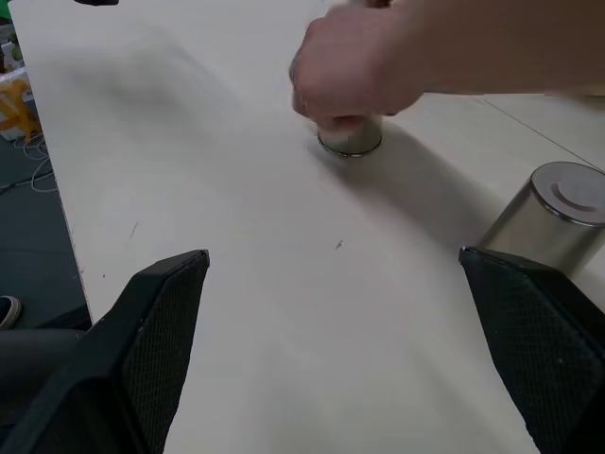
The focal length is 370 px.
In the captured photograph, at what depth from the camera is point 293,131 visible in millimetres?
344

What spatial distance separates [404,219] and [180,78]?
290mm

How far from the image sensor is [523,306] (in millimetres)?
75

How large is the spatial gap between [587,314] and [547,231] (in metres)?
0.145

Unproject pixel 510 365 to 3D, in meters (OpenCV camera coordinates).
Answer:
(0.045, 0.030, 0.079)

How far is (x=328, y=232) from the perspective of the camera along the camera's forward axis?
272mm

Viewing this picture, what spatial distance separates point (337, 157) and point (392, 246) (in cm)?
9.9

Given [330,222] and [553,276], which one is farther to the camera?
[330,222]

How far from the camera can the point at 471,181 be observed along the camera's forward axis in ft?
0.986

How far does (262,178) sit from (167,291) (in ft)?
0.786

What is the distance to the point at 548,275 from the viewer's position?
7.5 centimetres

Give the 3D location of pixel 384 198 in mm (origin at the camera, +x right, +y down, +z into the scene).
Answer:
(67, -22, 291)

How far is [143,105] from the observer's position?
0.375 metres

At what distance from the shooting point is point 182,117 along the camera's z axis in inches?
14.18

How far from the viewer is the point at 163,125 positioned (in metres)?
0.353

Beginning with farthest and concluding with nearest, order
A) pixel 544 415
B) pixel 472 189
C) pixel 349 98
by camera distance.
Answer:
pixel 472 189 → pixel 349 98 → pixel 544 415

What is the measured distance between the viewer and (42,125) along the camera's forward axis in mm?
362

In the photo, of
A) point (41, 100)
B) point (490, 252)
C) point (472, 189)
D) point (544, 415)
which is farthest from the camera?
point (41, 100)

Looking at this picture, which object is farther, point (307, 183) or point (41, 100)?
point (41, 100)

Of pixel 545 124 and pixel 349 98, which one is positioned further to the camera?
pixel 545 124

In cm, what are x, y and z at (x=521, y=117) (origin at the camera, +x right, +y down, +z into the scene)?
(21.7, -10.6, 35.8)

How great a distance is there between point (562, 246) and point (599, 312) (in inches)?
5.74

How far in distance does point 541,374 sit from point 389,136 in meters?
0.291
